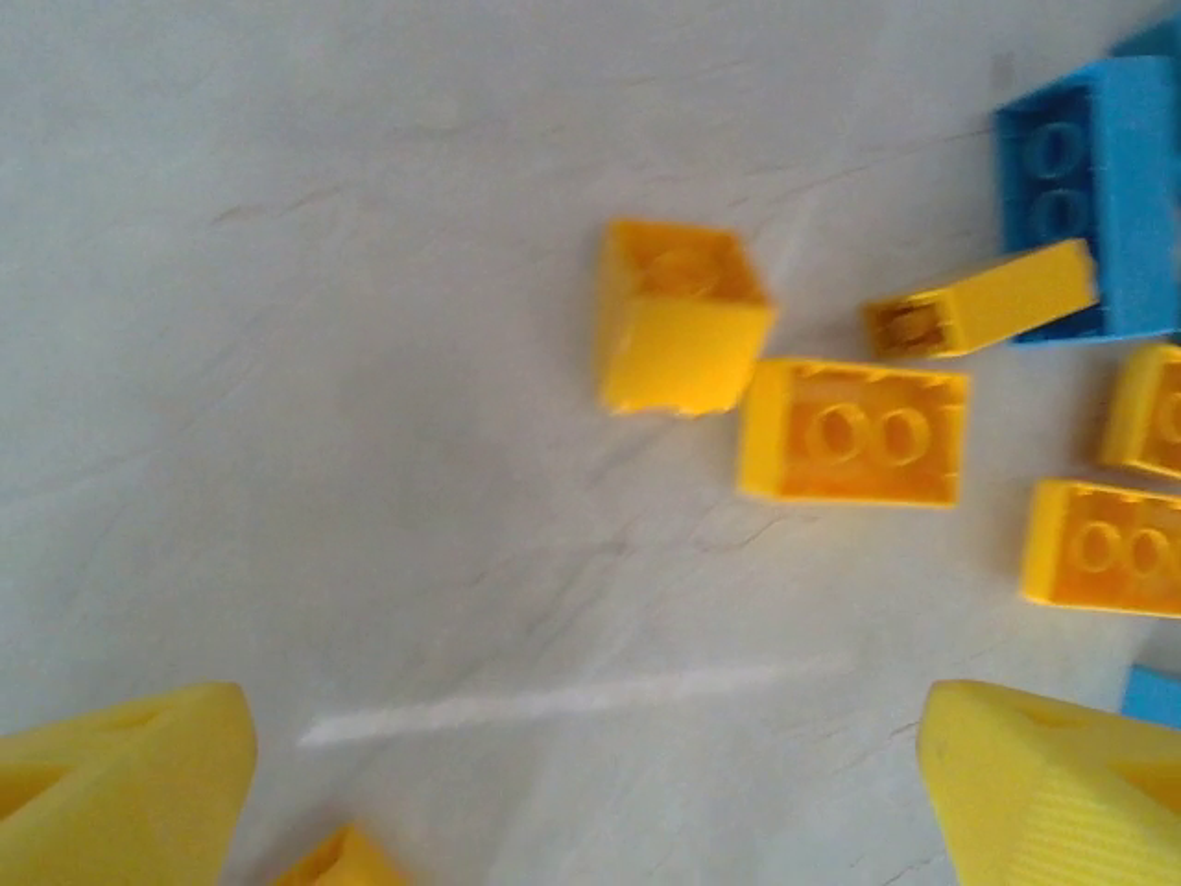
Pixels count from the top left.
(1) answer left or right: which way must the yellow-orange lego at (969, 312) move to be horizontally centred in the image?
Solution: left
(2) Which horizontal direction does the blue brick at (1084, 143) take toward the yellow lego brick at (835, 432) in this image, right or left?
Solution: left
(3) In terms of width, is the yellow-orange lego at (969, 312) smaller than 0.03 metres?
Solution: yes
